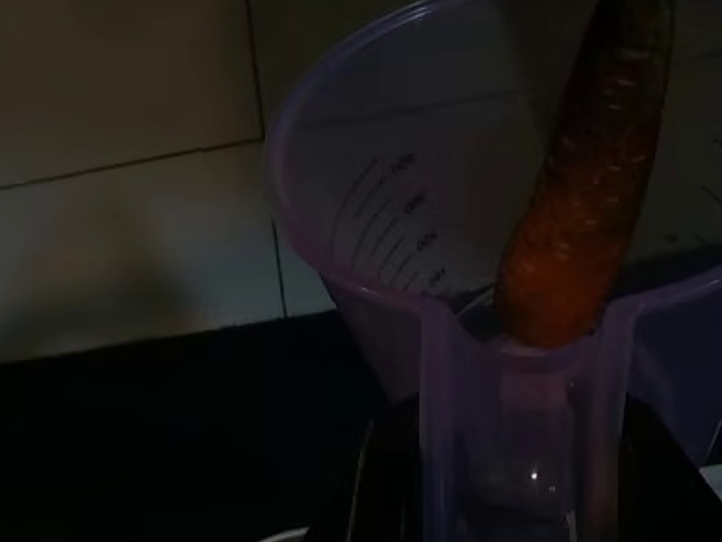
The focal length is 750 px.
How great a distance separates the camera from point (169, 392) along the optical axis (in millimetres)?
666

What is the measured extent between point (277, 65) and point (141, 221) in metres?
0.19

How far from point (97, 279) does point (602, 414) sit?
2.192ft

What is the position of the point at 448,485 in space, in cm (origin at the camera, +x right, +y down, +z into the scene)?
(1.0, 2.5, 8.5)

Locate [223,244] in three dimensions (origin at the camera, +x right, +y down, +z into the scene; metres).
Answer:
(-0.121, -0.024, 0.682)

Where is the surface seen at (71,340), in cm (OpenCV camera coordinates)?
(-25.6, 6.2, 69.4)

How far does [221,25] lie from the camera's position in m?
0.73

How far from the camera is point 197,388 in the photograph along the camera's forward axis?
661 millimetres

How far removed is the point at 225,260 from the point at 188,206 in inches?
2.51

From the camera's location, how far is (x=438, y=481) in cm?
8.3

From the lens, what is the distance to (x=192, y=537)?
0.64 metres

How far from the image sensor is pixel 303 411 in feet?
2.09

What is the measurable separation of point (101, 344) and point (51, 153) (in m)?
0.19

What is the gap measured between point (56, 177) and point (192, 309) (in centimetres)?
19.0

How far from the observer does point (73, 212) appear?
719 millimetres

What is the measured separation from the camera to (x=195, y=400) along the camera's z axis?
0.66 meters

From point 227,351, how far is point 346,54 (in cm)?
53.8

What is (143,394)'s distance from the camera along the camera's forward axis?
0.67 m
